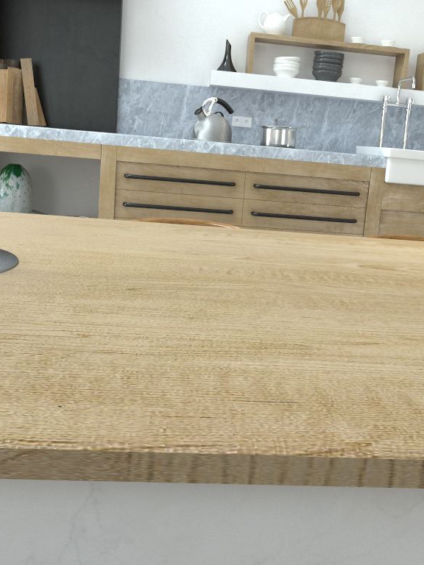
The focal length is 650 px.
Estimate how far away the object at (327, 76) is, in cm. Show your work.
Edges: (312, 73), (341, 75)
Real size ≈ 19.9 cm
Apparent size = sqrt((341 - 312)^2 + (75 - 73)^2) = 29 px
Depth = focal length * real size / apparent size = 650 * 19.9 / 29 = 446.0 cm
